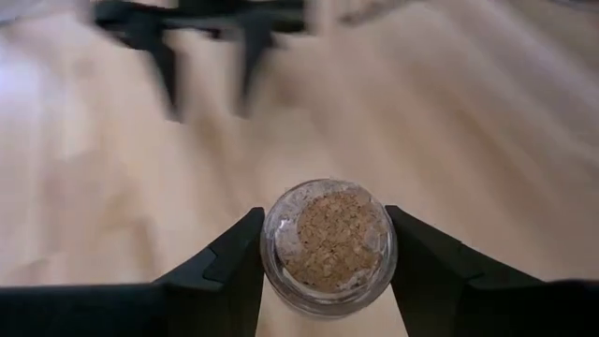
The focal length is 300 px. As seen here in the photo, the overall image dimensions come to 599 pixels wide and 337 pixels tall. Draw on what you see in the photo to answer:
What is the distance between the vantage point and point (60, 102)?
1.269ft

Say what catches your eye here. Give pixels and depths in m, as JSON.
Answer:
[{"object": "cork-topped spice jar", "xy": [328, 245], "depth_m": 0.079}]

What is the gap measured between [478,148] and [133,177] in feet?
1.098

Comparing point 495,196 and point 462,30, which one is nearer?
point 495,196

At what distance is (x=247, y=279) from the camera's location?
73 millimetres

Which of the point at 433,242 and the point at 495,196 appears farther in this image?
the point at 495,196

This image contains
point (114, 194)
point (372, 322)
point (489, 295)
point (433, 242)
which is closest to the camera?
point (489, 295)

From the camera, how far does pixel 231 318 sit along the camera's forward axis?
0.063 m

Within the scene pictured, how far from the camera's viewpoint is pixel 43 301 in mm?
35

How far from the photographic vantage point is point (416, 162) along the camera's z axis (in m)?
0.270

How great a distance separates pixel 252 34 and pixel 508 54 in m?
0.258

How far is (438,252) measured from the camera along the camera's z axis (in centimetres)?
7.1

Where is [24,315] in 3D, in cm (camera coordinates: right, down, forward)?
(-3.2, 1.7, 3.6)

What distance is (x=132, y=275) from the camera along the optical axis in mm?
268

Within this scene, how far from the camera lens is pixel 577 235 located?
223 millimetres

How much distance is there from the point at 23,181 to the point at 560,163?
20.94 inches

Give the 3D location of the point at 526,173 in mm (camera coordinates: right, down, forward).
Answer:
(190, 3, 249)

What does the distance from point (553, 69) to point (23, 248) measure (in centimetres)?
54.5
